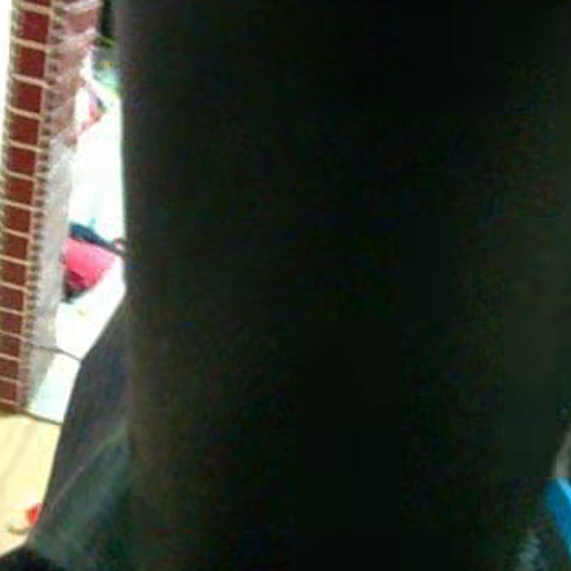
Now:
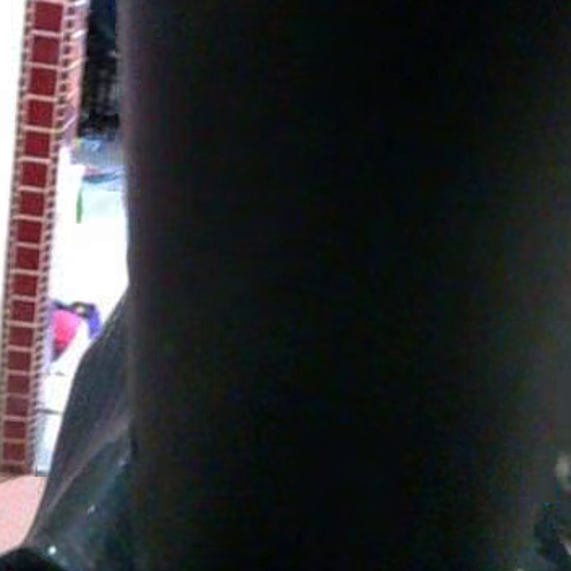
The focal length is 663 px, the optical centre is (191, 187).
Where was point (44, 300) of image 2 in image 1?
[38, 238]
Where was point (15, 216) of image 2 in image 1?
[7, 142]
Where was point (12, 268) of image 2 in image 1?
[3, 199]
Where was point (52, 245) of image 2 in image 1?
[47, 179]
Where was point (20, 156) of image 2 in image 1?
[13, 74]
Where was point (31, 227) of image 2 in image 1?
[24, 157]
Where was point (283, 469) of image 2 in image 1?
moved
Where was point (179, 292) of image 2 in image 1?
on the gripper
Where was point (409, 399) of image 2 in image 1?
on the gripper
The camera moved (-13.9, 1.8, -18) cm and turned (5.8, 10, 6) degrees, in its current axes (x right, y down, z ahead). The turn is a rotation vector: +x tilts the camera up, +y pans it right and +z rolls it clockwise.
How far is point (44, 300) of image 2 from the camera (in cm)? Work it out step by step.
Match in image 1: (38, 238)
Lens distortion: small
With the camera's turn undone = (38, 238) rotated by (-5.8, -10, -6) degrees = (-83, 335)
Shift in x = -83 − 44 = -127 px
Pixels from centre = -83 − 191 = -274 px
Depth = (focal length × move right − pixels from centre × move ahead) ÷ shift = (663 × (-13.9) − (-274) × (-18)) ÷ (-127) = (-9215.7 − 4932) ÷ (-127) = -14147.7 ÷ (-127) = 111.4 cm
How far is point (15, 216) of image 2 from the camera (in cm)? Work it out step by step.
Match in image 1: (7, 142)
Lens distortion: small
With the camera's turn undone = (7, 142) rotated by (-5.8, -10, -6) degrees = (-126, 236)
Shift in x = -126 − 15 = -141 px
Pixels from centre = -126 − 191 = -317 px
Depth = (focal length × move right − pixels from centre × move ahead) ÷ shift = (663 × (-13.9) − (-317) × (-18)) ÷ (-141) = (-9215.7 − 5706) ÷ (-141) = -14921.7 ÷ (-141) = 105.8 cm
